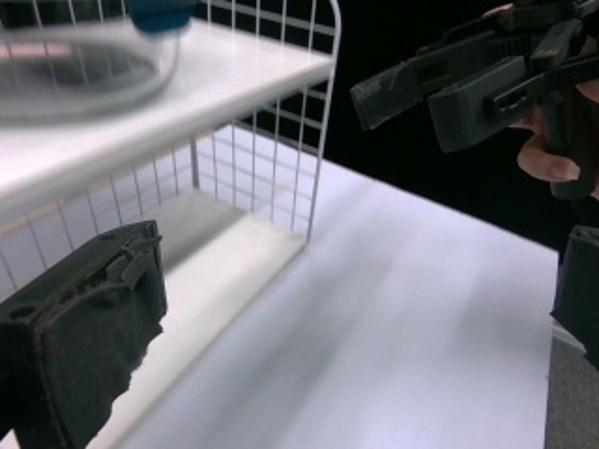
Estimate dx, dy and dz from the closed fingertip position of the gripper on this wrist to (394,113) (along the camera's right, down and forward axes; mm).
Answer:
(39, -72, 118)

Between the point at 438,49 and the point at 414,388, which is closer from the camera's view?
the point at 438,49

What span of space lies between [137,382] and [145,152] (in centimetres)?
17.9

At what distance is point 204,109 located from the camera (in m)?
0.214

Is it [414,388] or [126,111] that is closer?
[126,111]

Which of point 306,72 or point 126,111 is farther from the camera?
point 306,72

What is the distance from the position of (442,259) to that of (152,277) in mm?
410

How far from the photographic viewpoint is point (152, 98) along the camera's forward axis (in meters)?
0.218

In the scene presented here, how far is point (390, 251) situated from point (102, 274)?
1.320 ft

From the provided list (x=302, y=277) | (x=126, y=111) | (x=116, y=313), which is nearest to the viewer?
(x=116, y=313)

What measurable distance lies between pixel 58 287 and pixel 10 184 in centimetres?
10.5

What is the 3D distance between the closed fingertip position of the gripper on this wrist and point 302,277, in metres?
0.294

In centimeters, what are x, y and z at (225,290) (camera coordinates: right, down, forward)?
(-6.4, 5.8, 36.1)

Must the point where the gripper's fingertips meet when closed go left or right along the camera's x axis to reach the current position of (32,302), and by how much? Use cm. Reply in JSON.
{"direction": "left", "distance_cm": 5.4}

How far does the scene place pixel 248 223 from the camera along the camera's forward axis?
43.7 cm

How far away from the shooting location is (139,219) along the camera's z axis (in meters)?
0.435

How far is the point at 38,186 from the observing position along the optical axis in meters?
0.150

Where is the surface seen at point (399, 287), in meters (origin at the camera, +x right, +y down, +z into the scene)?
(0.102, 0.063, 0.407)

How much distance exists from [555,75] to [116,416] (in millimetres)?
306

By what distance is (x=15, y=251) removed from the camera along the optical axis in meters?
0.386

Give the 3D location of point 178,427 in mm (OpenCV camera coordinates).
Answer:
(-81, 138, 279)

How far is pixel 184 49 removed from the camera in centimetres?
29.5

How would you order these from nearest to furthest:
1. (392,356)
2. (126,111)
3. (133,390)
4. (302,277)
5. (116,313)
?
(116,313) < (126,111) < (133,390) < (392,356) < (302,277)

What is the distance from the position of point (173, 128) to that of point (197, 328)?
0.185m

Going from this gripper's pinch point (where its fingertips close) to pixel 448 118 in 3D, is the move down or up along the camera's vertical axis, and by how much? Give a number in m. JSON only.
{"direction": "up", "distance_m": 0.048}

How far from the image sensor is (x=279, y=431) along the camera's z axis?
0.283 meters

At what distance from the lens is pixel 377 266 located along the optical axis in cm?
42.7
